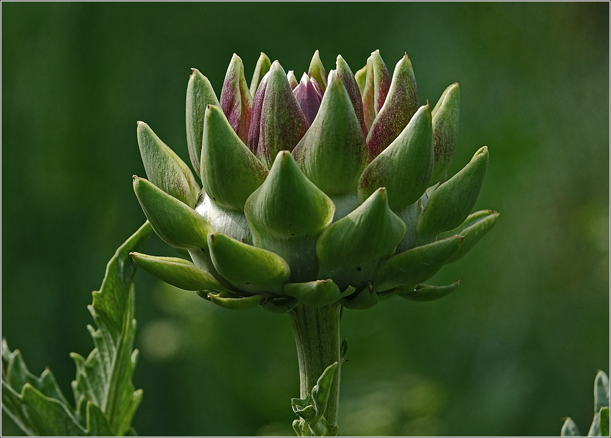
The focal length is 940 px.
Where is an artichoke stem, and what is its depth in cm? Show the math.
Pixel: (317, 349)
Opposite edges: (313, 308), (329, 423)
Span in pixels = √((329 - 313)² + (423 - 308)²) = 116 px
Real span ≈ 3.3 cm
Depth = focal length × real span / span in pixels = 940 × 3.3 / 116 = 26.7 cm
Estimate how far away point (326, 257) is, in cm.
24.4
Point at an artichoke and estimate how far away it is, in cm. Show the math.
Pixel: (312, 200)
Opposite edges: (144, 212), (480, 187)
Span in pixels = √((480 - 144)² + (212 - 187)²) = 337 px
Real span ≈ 8.9 cm
Depth = focal length × real span / span in pixels = 940 × 8.9 / 337 = 24.8 cm
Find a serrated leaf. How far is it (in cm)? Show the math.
Pixel: (114, 341)
Opposite edges: (111, 427), (140, 227)
Span in pixels = √((140 - 111)² + (427 - 227)²) = 202 px
Real span ≈ 6.7 cm
Depth = focal length × real span / span in pixels = 940 × 6.7 / 202 = 31.2 cm
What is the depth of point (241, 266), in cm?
24.0
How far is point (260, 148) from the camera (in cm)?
25.3
